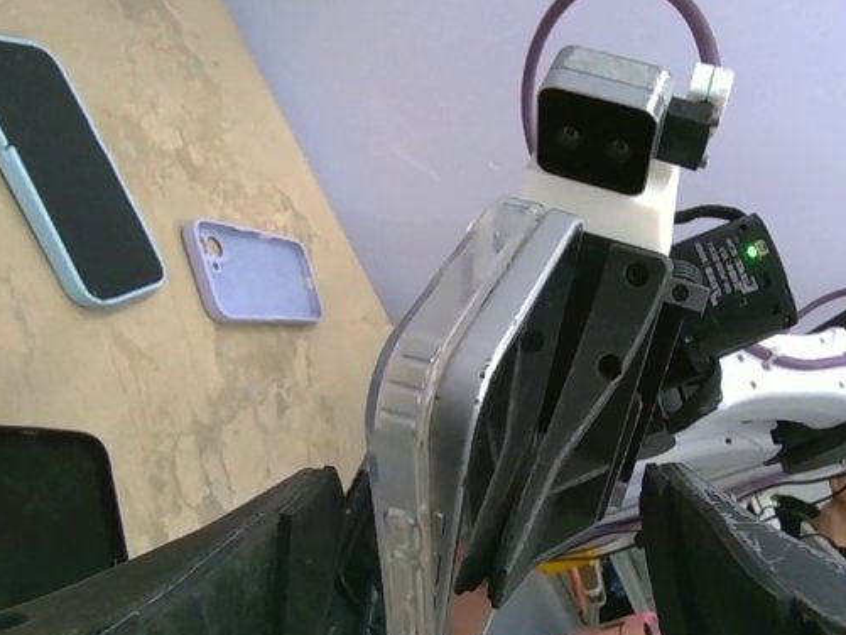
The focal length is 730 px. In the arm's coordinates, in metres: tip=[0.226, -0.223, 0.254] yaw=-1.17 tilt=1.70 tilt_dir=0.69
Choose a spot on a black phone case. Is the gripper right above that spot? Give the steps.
Black phone case: pixel (71, 441)
Going straight down, the gripper lands: left of the image
Error right in the image ≈ 0.012 m
Error up in the image ≈ 0.169 m
Image right, in the arm's axes = (cos(yaw), sin(yaw)) = (cos(-1.17), sin(-1.17)) = (0.390, -0.921)
Image up, in the arm's axes = (-sin(yaw), cos(yaw)) = (0.921, 0.390)
Move = error right × image right + error up × image up = 0.012 × (0.390, -0.921) + 0.169 × (0.921, 0.390) = (0.160, 0.055) m
Target = tip + move = (0.226, -0.223) + (0.160, 0.055) = (0.386, -0.168) m
Length of the move = √(0.160² + 0.055²) = 0.169 m
Lined up (within 0.02 m)? 0.169 ≥ 0.02, so no
